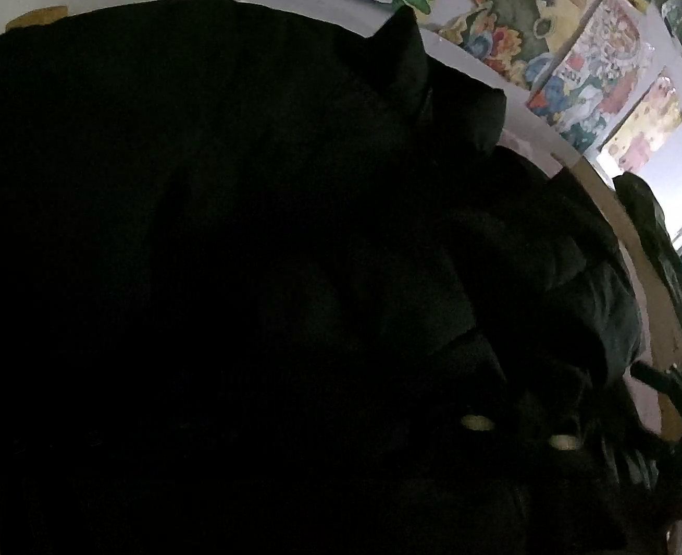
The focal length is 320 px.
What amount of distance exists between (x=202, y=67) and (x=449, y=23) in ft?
1.466

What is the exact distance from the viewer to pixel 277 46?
18.5 centimetres

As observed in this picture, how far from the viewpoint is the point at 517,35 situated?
37.3 cm

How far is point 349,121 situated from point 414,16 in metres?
0.170

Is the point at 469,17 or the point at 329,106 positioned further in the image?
the point at 469,17

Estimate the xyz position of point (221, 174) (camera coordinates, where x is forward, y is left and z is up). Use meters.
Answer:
(0.144, 0.058, 0.051)

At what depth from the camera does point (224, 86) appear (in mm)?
153

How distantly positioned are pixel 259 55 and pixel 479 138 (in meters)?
0.258

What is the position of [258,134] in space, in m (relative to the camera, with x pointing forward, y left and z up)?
(0.163, 0.046, 0.080)

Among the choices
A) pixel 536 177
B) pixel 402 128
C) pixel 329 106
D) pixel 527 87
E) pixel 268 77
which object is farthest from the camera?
pixel 527 87

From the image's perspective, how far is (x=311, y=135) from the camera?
0.614 feet

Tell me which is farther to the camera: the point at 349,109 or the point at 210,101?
the point at 349,109

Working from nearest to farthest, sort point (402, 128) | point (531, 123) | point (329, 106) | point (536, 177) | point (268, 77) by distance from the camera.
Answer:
point (268, 77), point (329, 106), point (402, 128), point (536, 177), point (531, 123)

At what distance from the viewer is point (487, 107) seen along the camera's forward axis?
315 mm

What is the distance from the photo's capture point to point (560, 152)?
0.593 metres

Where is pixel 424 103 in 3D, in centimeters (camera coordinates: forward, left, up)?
(27.8, -8.6, 17.4)

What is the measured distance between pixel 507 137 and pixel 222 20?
1.504 ft

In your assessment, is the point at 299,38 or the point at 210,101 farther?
the point at 299,38

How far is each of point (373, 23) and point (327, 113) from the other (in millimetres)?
327

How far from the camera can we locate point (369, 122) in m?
0.224

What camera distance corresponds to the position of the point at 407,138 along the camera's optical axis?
0.252 meters

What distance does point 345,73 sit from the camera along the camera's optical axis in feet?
0.737

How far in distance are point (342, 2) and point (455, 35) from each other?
0.638 feet
